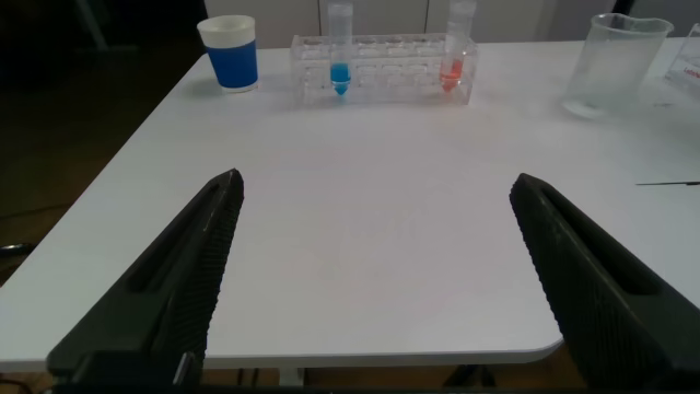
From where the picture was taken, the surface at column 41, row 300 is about 262 mm away.
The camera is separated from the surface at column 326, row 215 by 325 mm.
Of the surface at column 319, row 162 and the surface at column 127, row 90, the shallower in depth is the surface at column 319, row 162.
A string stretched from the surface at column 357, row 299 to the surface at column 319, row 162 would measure 174 mm.
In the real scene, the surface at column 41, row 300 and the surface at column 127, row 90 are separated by 2555 mm, point to point.
